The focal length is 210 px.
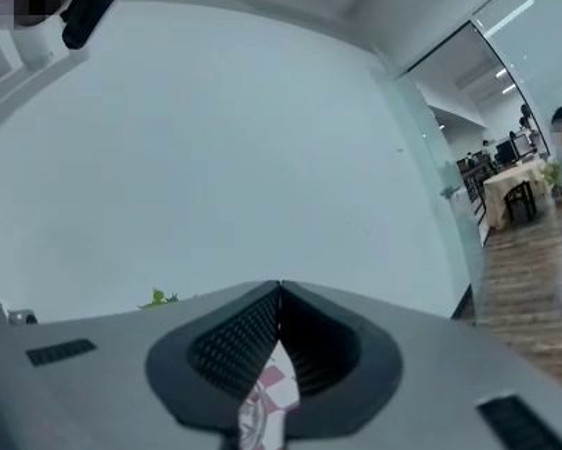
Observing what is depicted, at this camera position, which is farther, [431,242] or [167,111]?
[431,242]

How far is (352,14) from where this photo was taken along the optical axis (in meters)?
1.597

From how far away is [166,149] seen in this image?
2.053 ft

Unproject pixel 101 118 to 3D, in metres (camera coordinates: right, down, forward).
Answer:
(-0.636, -0.340, 0.521)

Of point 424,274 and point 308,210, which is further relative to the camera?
point 424,274

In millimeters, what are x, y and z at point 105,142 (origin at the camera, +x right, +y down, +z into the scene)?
(-590, -245, 530)

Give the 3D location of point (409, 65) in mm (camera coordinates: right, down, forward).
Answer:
(1387, -1604, 1557)

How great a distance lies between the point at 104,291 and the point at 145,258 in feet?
0.531

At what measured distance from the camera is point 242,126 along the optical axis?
0.765 metres

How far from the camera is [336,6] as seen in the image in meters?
1.474

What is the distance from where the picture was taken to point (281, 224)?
0.783 meters

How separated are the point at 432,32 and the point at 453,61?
694 mm

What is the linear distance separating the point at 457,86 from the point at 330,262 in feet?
10.592

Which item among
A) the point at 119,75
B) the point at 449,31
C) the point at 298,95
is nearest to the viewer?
the point at 119,75

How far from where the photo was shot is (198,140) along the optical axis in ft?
2.230

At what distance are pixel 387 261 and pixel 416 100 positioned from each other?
1.619m

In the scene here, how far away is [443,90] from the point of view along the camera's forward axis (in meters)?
2.106

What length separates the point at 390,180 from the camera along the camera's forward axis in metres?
1.138

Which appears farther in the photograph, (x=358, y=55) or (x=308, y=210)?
(x=358, y=55)

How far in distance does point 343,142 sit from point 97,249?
113.4cm

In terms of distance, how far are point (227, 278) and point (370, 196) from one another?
80.0 centimetres

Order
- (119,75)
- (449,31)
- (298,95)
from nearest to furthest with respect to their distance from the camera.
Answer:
(119,75)
(298,95)
(449,31)

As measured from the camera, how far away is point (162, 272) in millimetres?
588
